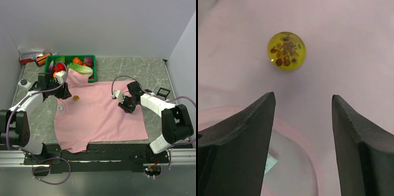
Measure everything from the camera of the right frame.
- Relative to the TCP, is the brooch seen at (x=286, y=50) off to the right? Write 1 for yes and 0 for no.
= 0
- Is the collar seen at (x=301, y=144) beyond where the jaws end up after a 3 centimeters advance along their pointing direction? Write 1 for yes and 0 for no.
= 0
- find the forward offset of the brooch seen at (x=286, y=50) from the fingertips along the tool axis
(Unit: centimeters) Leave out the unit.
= 8.7
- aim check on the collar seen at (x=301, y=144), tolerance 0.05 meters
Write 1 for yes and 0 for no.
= 0
